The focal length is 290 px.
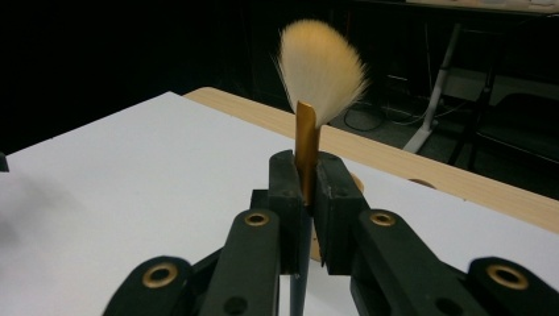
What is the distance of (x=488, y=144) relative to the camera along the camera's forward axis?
0.892 metres

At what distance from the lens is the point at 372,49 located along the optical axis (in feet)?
5.942

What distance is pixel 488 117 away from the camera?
929 mm

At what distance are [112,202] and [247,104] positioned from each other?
33.8cm

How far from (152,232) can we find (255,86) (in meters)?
1.536

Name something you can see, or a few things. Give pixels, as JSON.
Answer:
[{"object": "makeup brush", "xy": [314, 79]}]

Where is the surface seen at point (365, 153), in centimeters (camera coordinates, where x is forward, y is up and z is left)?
(47.0, 0.7, -14.2)

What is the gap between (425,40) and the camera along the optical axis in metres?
1.603

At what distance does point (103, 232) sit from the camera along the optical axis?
1.086 ft

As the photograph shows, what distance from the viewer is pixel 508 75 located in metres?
1.218

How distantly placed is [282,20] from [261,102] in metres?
0.504

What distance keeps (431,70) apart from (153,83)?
1.496 meters

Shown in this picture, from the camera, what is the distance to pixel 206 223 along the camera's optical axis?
33.8 centimetres

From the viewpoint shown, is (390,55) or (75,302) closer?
(75,302)

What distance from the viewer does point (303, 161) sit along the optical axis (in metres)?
0.094

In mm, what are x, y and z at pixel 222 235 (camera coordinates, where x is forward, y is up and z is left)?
(324, -88, 64)

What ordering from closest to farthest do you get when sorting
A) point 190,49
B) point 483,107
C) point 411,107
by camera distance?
point 483,107 → point 190,49 → point 411,107

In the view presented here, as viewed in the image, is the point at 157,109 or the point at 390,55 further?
the point at 390,55
